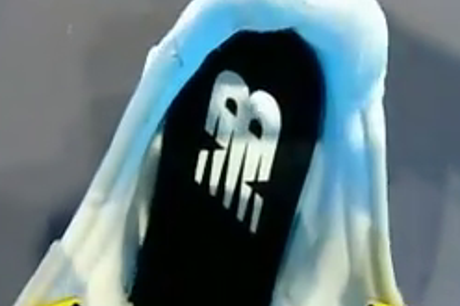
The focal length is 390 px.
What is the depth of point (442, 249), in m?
0.217
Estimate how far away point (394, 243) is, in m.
0.211
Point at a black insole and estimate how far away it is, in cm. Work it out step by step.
Location: (227, 267)
Edge pixels: (143, 237), (283, 255)
Span in pixels = √((283 − 143)² + (255 − 237)²) = 141 px
Real span ≈ 5.6 cm
Depth = focal length × real span / span in pixels = 390 × 5.6 / 141 = 15.5 cm
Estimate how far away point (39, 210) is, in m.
0.174
